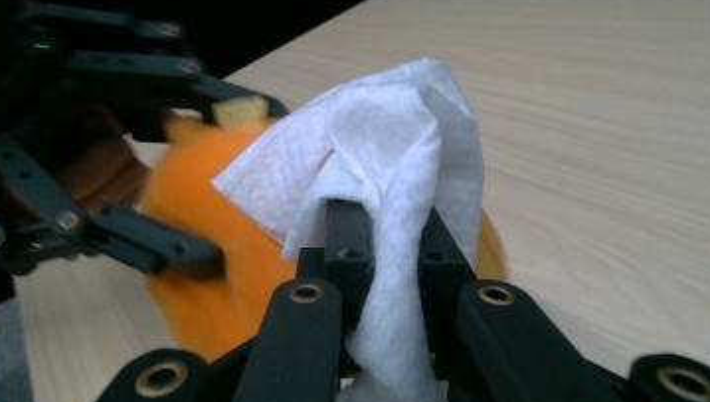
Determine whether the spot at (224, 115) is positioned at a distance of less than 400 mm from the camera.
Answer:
yes
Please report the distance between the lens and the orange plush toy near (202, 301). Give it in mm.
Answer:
116 mm
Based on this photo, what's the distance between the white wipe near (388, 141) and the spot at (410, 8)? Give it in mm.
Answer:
549 mm
